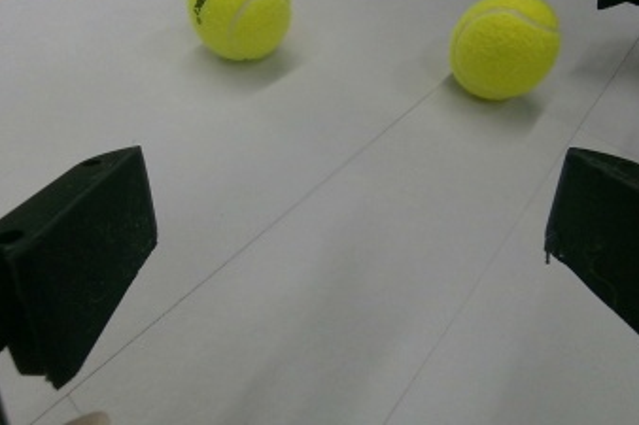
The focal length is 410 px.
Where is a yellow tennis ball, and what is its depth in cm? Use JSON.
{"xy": [507, 40], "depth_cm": 24.0}
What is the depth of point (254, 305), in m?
0.173
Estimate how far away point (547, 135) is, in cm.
26.9
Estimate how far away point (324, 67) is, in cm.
29.2
